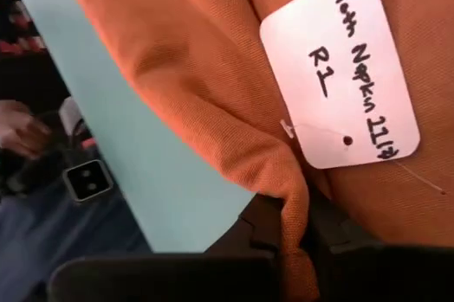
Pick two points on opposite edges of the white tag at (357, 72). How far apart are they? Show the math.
Actual span: about 3.7 cm
Edges: (283, 96), (398, 60)
Apparent span = sqrt((398 - 283)^2 + (96 - 60)^2) = 121 px
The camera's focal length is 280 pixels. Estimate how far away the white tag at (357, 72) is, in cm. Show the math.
Distance = focal length * actual span / apparent span = 280 * 3.7 / 121 = 8.6 cm
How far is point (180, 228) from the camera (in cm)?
22.8
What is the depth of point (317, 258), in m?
0.071
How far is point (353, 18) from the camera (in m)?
0.076
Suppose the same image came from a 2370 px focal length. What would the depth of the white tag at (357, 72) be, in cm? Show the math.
Distance = focal length * actual span / apparent span = 2370 * 3.7 / 121 = 72.5 cm
